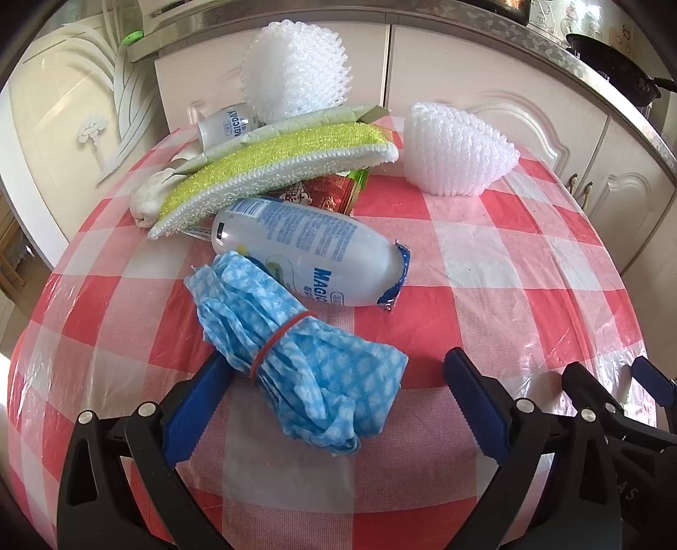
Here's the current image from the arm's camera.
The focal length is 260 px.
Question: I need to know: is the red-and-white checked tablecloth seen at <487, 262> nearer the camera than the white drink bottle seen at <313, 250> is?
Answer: no

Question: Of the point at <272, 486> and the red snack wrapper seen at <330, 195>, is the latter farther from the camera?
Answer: yes

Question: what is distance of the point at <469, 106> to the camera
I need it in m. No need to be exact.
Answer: I'd estimate 0.29 m.

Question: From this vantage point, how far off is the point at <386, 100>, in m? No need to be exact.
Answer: Estimated at 0.31 m.

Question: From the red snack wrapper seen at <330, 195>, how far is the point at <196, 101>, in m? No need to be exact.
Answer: 0.39 m

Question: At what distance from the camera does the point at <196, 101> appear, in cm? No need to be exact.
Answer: Approximately 32 cm.

